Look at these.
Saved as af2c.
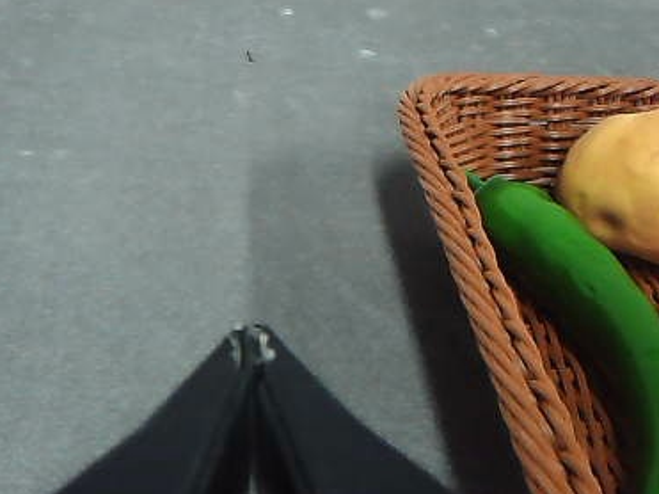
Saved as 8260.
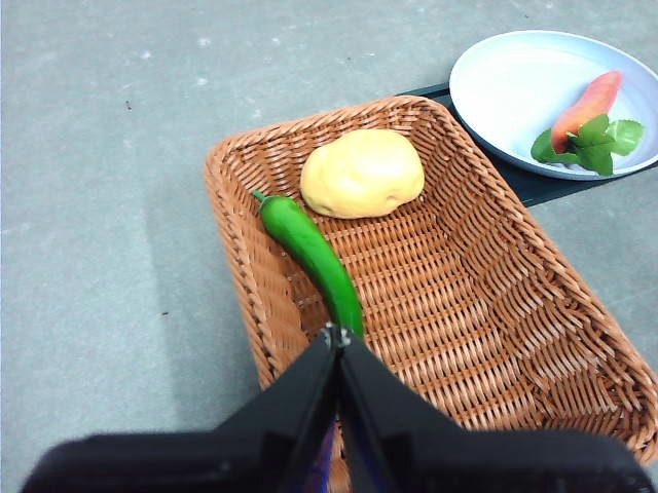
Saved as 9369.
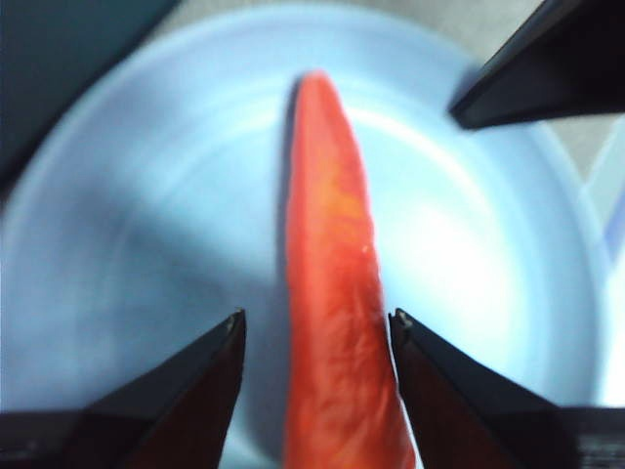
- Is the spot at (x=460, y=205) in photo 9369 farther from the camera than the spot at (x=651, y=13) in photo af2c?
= nope
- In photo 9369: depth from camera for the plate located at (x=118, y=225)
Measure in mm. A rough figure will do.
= 148
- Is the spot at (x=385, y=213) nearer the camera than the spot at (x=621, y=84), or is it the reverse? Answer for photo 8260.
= spot at (x=385, y=213)
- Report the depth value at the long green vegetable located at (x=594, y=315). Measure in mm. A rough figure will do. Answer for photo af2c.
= 284
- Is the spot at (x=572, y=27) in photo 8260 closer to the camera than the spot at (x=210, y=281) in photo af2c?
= nope
